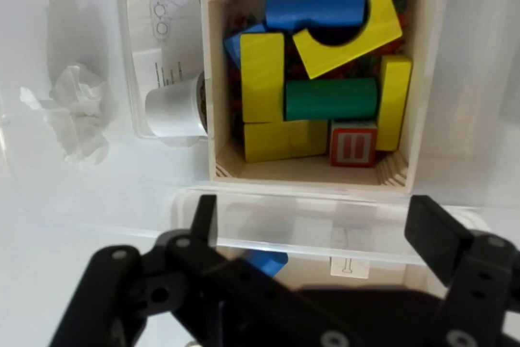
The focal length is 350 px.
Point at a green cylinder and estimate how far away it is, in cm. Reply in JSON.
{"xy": [331, 99], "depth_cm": 24.1}
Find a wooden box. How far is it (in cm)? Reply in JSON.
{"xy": [419, 115], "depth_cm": 21.0}
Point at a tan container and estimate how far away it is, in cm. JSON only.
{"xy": [306, 274], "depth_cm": 34.4}
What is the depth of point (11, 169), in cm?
36.3
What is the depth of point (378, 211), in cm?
30.0
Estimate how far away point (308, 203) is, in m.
0.30
